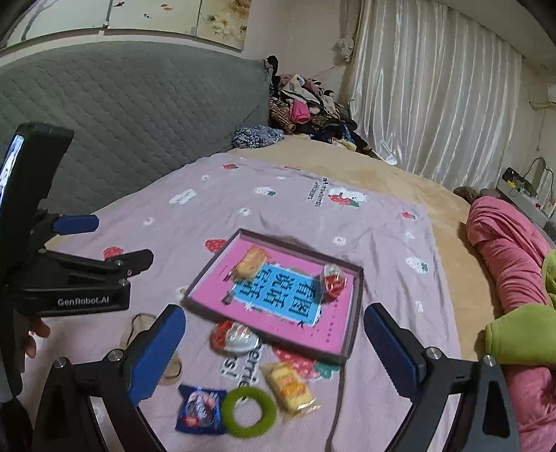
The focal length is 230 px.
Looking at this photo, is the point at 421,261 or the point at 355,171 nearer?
the point at 421,261

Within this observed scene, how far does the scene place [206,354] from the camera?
0.31 metres

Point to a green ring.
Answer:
[248,410]

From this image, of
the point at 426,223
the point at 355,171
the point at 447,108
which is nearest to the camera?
the point at 426,223

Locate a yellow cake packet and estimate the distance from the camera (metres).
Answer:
(250, 265), 0.453 metres

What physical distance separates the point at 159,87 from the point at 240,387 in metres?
1.00

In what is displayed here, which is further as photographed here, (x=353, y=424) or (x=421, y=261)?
(x=421, y=261)

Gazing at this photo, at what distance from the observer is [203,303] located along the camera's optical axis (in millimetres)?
360

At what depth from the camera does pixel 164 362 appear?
3.08 inches

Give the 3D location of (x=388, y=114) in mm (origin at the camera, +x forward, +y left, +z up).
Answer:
(2033, -1184, 1217)

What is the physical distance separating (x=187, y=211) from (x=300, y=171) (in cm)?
52.8

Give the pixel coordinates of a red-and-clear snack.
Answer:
(332, 280)

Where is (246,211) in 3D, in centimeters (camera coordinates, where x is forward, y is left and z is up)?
(64.3, 8.9, 4.1)

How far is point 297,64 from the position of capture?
2202 millimetres

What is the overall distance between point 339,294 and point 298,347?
0.484 feet

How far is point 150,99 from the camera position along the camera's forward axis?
2.245 ft

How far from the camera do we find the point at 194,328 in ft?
1.13

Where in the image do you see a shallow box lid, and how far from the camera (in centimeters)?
[358, 297], 42.6 centimeters

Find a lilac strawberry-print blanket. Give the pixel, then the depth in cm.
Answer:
(352,234), 61.6 cm

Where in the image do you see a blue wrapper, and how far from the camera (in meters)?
(200,408), 0.213 meters

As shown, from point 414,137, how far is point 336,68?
1170mm

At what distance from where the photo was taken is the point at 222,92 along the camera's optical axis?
1.09 metres

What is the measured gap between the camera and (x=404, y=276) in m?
0.50
